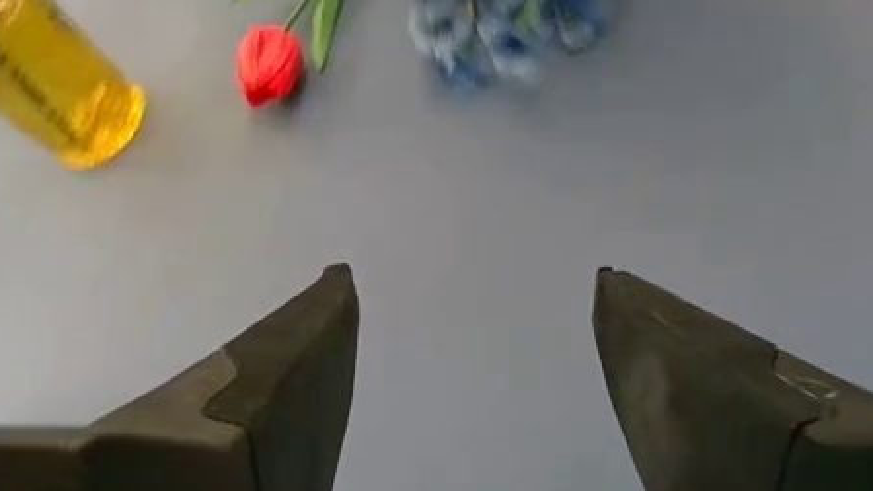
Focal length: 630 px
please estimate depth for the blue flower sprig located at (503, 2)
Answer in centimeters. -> Approximately 30.7 cm.
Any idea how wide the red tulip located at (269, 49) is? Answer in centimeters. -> Approximately 3.5 cm.
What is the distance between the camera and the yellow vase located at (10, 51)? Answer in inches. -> Approximately 12.0 in.
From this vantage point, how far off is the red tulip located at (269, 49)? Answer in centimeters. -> Approximately 33.1 cm.
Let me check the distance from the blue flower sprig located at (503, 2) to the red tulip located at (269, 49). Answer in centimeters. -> Approximately 12.3 cm.
